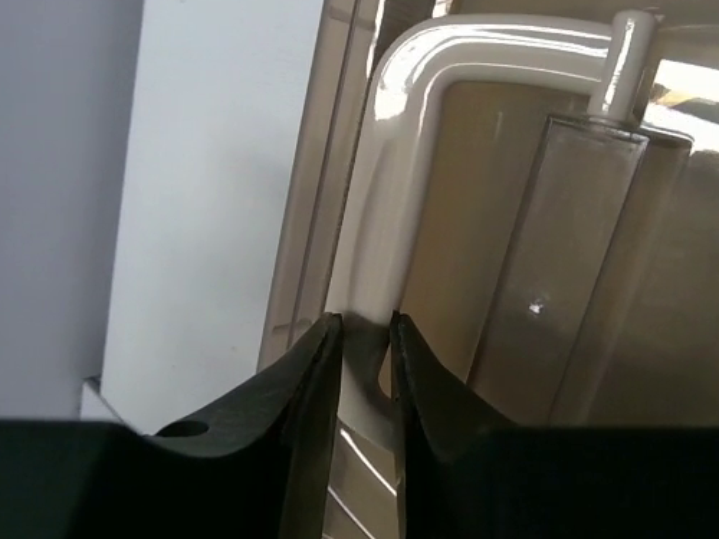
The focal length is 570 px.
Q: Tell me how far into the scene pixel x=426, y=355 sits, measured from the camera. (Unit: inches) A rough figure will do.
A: Around 4 inches.
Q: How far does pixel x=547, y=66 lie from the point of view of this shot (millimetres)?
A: Around 116 millimetres.
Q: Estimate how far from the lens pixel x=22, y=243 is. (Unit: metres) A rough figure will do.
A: Around 0.67 metres.
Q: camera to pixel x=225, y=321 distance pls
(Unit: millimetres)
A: Around 576 millimetres.
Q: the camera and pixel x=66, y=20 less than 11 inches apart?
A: No.
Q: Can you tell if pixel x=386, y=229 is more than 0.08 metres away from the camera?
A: Yes.
